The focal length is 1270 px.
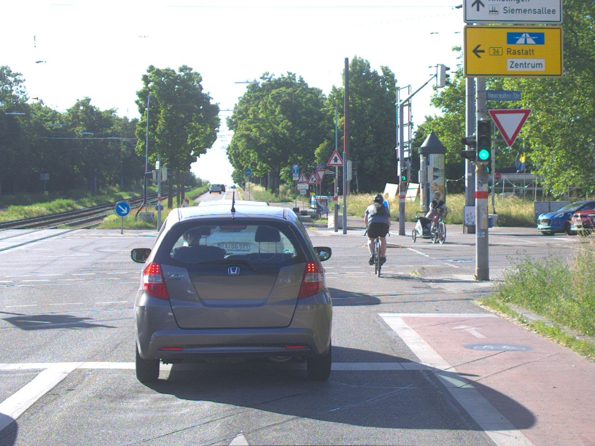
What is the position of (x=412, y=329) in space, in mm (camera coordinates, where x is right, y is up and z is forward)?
(1410, -1304, 15674)

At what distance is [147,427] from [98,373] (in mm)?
2836

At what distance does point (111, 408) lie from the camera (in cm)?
983

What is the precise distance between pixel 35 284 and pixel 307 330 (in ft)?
48.3

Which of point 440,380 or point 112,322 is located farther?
point 112,322

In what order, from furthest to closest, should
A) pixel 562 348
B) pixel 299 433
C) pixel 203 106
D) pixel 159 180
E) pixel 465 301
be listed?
pixel 203 106 → pixel 159 180 → pixel 465 301 → pixel 562 348 → pixel 299 433

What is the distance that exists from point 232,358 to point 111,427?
1439 millimetres

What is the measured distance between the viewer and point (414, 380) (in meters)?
11.2

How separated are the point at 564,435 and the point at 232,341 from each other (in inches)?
108

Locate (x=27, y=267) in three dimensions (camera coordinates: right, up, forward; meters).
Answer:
(-6.20, -1.02, 29.34)

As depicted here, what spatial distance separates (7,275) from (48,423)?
18735mm

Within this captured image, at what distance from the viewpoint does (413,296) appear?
69.6 feet

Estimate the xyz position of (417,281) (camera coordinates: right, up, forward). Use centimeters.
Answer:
(239, -117, 2532)

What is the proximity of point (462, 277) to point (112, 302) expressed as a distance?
9.04 metres

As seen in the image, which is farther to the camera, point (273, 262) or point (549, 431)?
point (273, 262)

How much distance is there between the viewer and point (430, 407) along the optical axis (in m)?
9.77

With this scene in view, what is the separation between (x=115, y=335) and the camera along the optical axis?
1512 cm

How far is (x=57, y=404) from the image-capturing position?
9.82 metres

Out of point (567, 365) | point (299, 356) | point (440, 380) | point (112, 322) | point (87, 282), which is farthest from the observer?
point (87, 282)

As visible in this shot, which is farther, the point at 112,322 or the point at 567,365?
the point at 112,322

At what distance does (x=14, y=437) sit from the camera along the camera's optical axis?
8481mm

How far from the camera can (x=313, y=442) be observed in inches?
330

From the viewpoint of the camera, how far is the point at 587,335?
14196 millimetres
